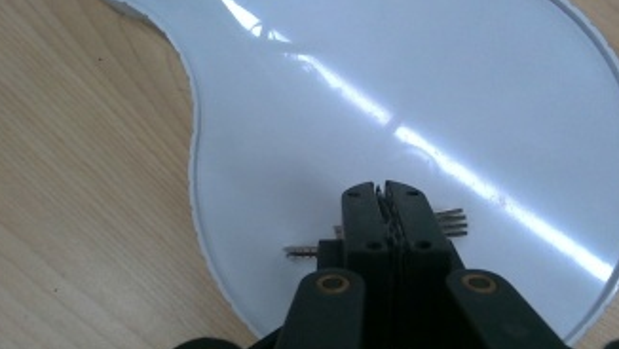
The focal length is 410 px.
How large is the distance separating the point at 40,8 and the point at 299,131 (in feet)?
0.427

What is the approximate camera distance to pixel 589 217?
0.140 m

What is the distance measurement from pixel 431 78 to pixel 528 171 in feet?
0.164

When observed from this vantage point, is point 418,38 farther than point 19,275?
No

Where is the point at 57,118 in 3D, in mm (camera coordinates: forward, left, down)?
(189, 109, -24)

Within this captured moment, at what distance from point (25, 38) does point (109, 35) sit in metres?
0.039

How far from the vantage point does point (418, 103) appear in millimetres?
155

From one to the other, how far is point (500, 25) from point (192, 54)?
0.118 meters

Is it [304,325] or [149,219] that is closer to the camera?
[304,325]

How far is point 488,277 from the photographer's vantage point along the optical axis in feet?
0.236

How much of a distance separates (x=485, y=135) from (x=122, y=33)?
0.157m

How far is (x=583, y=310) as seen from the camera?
0.138m

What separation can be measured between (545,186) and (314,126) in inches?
3.51

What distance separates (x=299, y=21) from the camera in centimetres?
16.4

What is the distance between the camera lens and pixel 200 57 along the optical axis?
0.167 m

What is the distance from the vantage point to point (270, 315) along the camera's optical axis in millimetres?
156

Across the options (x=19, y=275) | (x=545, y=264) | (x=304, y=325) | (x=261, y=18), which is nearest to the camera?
(x=304, y=325)

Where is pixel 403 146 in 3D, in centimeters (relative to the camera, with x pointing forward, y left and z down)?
(15.4, -3.6, -1.0)

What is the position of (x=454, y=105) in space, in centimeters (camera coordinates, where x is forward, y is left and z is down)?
(15.2, -5.5, -2.6)

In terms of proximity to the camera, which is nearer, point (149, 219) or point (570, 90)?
point (570, 90)

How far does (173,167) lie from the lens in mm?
179

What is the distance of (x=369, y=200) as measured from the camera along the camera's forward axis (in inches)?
4.32

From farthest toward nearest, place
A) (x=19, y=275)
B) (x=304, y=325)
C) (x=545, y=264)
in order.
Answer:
(x=19, y=275) > (x=545, y=264) > (x=304, y=325)
